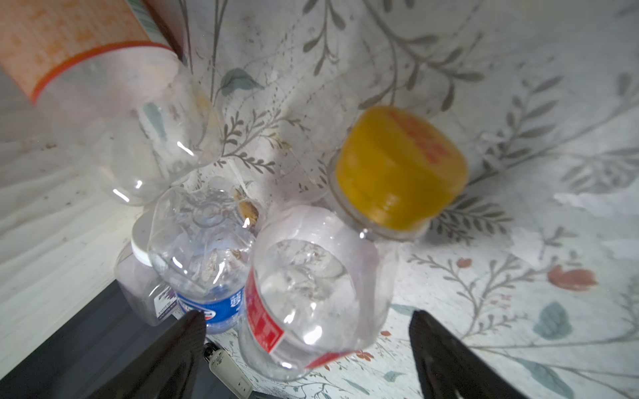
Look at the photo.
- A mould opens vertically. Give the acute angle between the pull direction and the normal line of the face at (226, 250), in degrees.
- Approx. 68°
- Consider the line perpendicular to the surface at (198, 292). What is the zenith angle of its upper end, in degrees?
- Approx. 17°
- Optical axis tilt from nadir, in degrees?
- Approx. 44°
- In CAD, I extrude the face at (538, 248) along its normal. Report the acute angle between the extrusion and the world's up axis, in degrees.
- Approx. 0°
